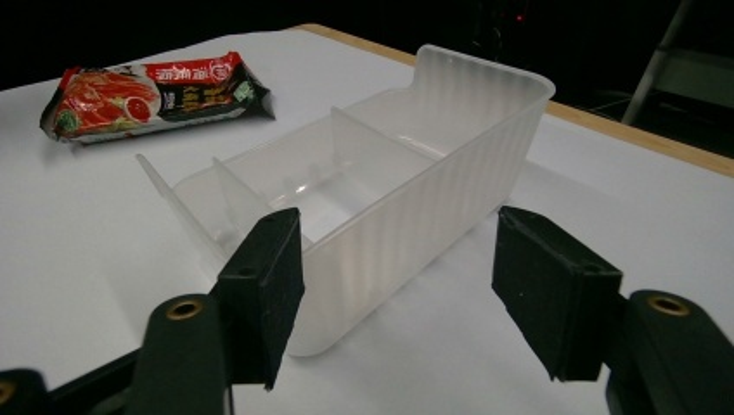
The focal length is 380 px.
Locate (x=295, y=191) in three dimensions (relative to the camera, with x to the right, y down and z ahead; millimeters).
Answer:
(-58, -13, 307)

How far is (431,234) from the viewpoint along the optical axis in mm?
219

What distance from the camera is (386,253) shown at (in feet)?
0.62

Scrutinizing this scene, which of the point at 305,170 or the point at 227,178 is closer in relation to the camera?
the point at 227,178

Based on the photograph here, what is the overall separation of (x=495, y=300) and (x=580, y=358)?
16.7cm

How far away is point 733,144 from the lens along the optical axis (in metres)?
1.57

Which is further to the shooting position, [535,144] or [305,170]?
[535,144]

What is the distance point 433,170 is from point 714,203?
0.898 ft

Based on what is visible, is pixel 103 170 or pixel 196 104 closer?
pixel 103 170

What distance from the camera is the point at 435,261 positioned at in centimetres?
25.3

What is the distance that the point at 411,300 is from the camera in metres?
0.23

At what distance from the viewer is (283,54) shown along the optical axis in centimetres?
55.9

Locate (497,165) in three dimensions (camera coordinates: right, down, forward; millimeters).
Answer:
(83, -27, 237)

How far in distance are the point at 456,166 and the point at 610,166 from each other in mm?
220

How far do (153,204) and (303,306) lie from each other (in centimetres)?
21.1

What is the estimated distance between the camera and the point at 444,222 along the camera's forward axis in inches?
8.78

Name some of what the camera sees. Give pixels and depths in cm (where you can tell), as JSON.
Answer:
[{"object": "bin", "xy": [390, 189]}, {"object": "packet", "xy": [156, 95], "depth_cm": 40.6}]

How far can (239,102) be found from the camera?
0.39 m
